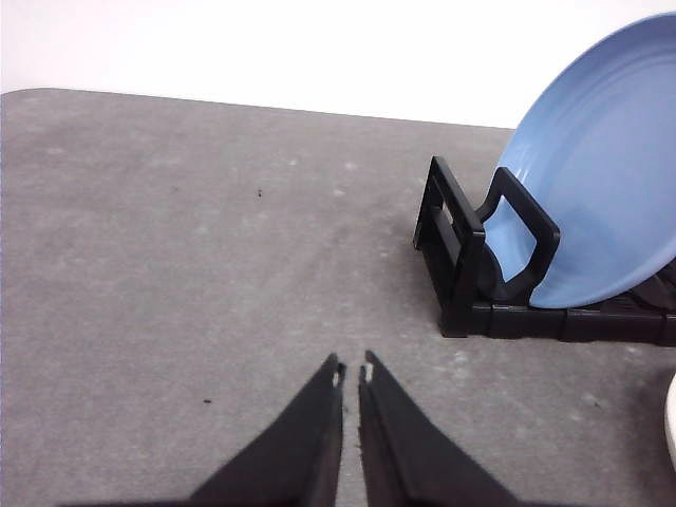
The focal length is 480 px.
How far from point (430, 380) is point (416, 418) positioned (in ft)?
0.652

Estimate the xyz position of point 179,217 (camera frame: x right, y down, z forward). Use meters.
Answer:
(-0.147, -0.031, 0.410)

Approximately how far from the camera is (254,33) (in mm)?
650

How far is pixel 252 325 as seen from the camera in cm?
30.5

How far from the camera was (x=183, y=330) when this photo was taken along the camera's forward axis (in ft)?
0.969

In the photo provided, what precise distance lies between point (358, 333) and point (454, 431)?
0.086 m

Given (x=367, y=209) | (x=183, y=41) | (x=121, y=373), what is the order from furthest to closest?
(x=183, y=41)
(x=367, y=209)
(x=121, y=373)

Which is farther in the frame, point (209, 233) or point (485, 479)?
point (209, 233)

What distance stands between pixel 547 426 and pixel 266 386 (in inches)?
6.13

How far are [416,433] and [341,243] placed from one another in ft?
1.051

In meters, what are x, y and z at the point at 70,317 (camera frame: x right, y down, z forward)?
(-0.171, 0.039, 0.294)

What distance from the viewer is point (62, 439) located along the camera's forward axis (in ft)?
0.739

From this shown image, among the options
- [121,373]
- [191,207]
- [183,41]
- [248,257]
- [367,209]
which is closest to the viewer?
[121,373]

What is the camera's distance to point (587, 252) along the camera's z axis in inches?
12.60

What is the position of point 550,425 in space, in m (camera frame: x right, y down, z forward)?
(0.109, 0.095, 0.265)

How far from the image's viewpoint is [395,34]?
658 mm

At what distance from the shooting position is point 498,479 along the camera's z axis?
234 mm

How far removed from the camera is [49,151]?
1.617ft

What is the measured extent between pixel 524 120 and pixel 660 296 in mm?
170

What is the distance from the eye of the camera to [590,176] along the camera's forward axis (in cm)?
34.4

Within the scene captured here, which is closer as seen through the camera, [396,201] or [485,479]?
[485,479]

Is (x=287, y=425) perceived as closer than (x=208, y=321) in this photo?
Yes

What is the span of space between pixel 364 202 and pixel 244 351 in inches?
9.08
